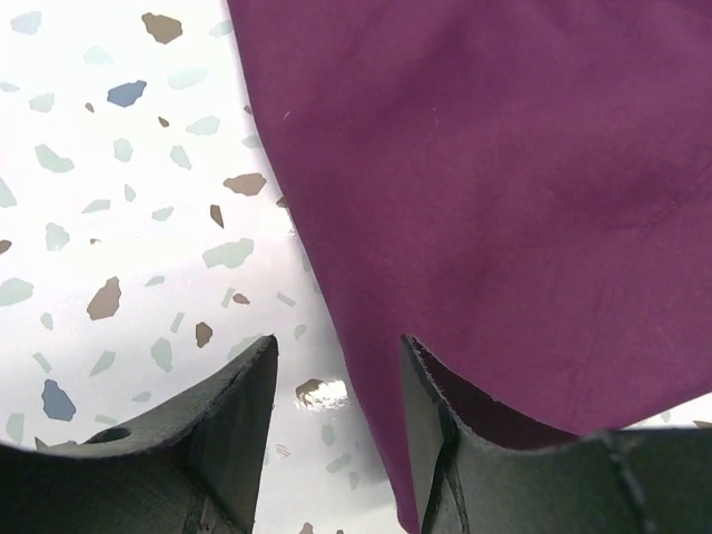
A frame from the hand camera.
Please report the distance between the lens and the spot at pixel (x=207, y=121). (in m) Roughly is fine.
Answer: 0.22
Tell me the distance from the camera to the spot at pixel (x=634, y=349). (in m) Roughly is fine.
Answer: 0.22
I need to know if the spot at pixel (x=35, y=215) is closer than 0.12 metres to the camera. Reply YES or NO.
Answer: NO.
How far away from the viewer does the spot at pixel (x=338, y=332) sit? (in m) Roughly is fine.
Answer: 0.21
